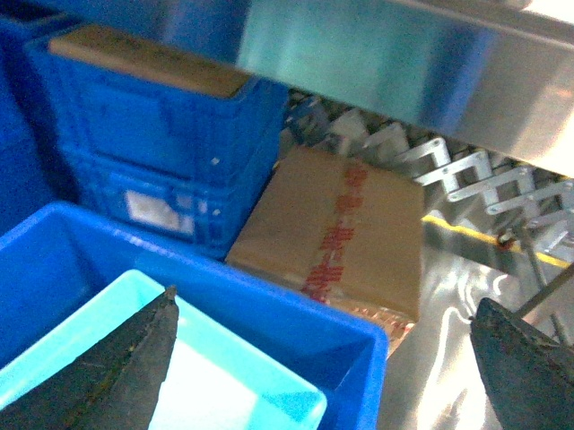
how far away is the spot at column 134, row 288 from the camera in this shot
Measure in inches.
19.7 inches
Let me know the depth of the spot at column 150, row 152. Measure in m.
0.575 meters
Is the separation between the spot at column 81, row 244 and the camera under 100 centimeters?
Yes
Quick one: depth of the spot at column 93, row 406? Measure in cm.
6.4 centimeters
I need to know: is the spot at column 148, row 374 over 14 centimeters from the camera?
No
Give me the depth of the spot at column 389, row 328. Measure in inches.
26.7 inches
